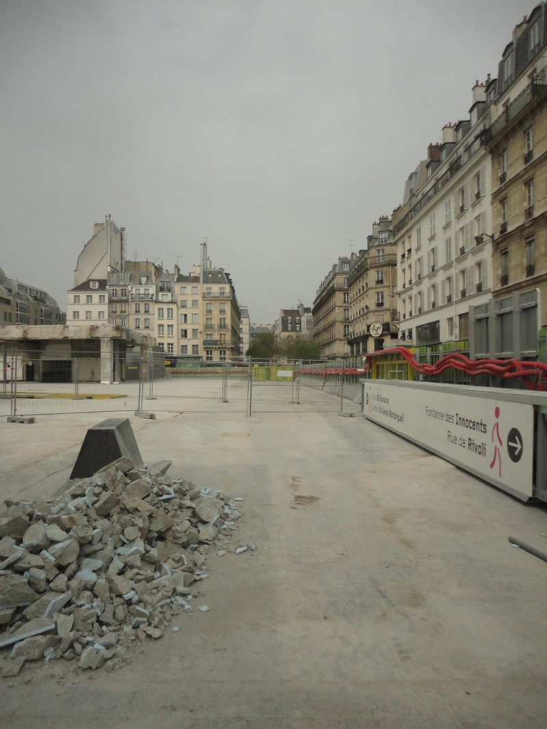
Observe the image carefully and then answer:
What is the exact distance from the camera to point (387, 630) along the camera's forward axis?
3031 millimetres

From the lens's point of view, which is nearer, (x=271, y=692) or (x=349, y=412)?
(x=271, y=692)

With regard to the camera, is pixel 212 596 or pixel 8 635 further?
pixel 212 596

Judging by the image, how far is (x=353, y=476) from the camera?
730cm

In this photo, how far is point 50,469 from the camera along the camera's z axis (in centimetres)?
738

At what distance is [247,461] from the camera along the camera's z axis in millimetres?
8289

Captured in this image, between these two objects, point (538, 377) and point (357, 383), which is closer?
point (538, 377)

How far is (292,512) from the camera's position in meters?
5.50

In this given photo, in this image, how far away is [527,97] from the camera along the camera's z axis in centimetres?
2528

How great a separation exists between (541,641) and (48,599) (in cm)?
338

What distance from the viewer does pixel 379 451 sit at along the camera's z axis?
369 inches

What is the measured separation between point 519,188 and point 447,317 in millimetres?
10874

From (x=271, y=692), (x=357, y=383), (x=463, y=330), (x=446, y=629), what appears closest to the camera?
(x=271, y=692)

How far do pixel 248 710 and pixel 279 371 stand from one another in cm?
1844

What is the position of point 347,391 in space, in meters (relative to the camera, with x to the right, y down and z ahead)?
(4.11, 1.53, 24.44)

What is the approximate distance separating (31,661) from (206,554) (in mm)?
1741

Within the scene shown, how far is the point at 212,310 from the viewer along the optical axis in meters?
78.4

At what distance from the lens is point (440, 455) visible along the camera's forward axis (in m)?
8.28

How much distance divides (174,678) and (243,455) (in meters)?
6.25

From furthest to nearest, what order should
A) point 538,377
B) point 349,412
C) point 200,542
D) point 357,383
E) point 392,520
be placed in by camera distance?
point 357,383
point 349,412
point 538,377
point 392,520
point 200,542

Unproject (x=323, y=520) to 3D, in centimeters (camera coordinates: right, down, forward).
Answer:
(60, 186, 521)

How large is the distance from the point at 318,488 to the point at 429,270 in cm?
3598

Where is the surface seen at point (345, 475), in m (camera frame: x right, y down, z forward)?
(1.22, 1.88, 7.40)
